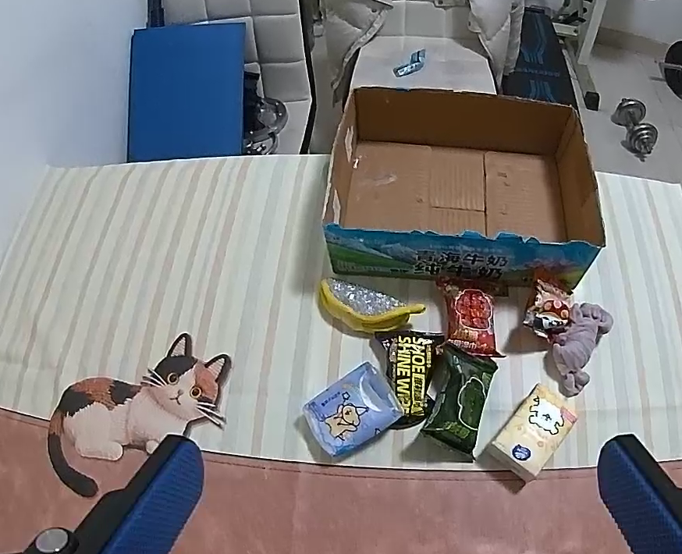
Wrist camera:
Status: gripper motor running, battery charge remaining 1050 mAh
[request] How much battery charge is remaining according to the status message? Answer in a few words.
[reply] 1050 mAh
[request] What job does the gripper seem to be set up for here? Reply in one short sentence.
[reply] It seems to be set up to pack the small items on the table into the open box.
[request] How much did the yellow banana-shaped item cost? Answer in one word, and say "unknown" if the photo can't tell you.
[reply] Unknown
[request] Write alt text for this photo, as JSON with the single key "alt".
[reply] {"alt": "Assorted small packets and a plush toy on a striped cloth in front of an open box, with a calico cat picture at the left and blue gripper fingers at the bottom"}
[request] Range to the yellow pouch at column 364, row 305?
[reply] About 57.6cm
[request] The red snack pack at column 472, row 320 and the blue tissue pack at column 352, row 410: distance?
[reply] About 17.8cm
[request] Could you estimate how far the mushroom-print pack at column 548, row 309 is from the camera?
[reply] About 54.4cm
